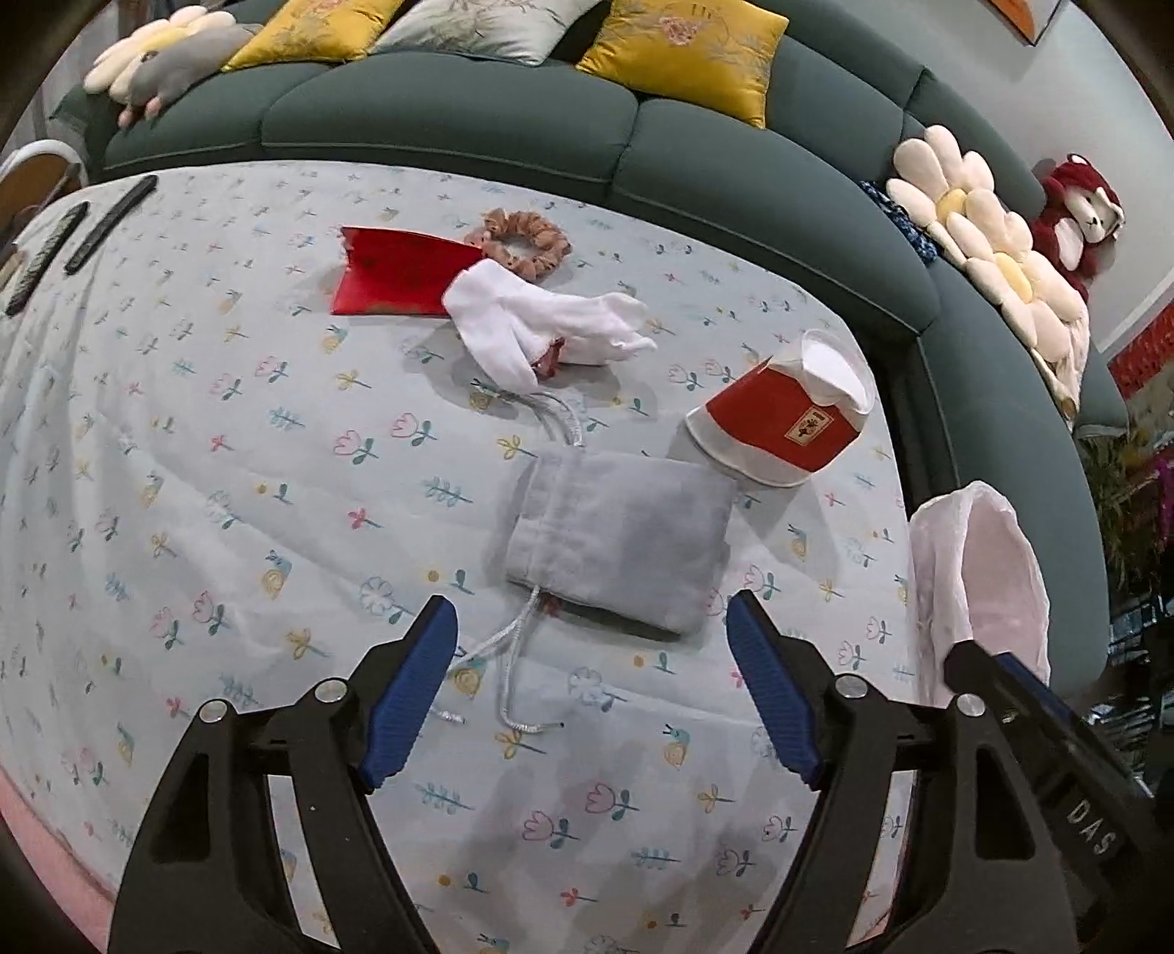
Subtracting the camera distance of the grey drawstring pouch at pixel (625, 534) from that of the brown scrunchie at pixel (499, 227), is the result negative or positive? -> Positive.
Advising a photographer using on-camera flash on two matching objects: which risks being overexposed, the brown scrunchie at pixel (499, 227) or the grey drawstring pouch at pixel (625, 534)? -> The grey drawstring pouch.
